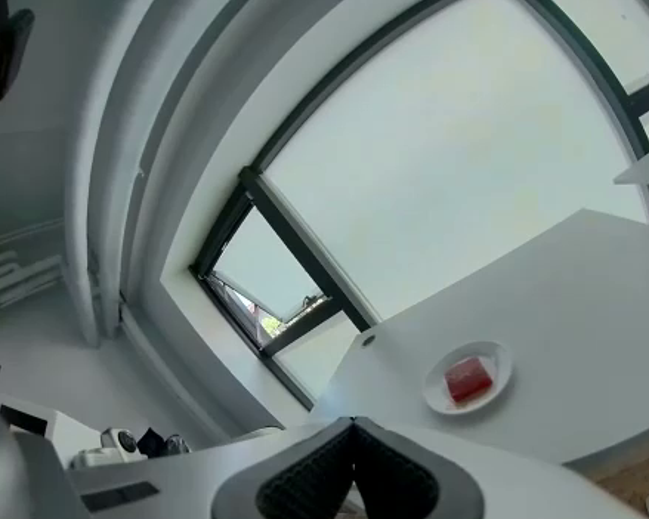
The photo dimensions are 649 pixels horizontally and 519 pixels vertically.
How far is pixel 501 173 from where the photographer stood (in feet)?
2.436

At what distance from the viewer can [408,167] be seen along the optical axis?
0.909m

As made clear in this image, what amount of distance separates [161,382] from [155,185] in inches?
62.26

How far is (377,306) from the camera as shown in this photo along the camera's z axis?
1147 mm

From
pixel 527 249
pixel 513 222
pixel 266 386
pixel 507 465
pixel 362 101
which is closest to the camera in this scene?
pixel 507 465

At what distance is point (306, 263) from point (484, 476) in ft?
3.563

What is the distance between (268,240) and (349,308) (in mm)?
657

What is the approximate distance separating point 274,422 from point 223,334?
28.88 inches

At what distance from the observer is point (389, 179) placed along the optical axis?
0.958 metres

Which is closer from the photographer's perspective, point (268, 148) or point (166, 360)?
point (268, 148)

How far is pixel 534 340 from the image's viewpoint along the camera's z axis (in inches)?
8.92

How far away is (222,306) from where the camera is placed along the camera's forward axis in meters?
1.575

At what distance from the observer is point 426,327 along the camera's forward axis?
0.507 metres

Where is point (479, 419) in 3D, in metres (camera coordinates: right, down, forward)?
(0.190, 0.191, 0.190)

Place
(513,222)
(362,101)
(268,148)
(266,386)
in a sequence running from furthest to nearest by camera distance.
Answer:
(266,386) → (268,148) → (362,101) → (513,222)

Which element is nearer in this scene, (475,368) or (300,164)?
(475,368)

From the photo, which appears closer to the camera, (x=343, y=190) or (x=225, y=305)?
(x=343, y=190)

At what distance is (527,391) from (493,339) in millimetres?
134

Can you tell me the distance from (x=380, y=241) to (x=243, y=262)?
0.979 metres

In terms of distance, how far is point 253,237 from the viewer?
1414 millimetres

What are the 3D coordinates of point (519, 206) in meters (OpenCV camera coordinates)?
(0.789, -0.258, 0.735)

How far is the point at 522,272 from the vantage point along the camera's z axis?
0.391 m

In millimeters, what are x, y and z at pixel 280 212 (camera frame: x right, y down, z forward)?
(-225, -242, 1148)
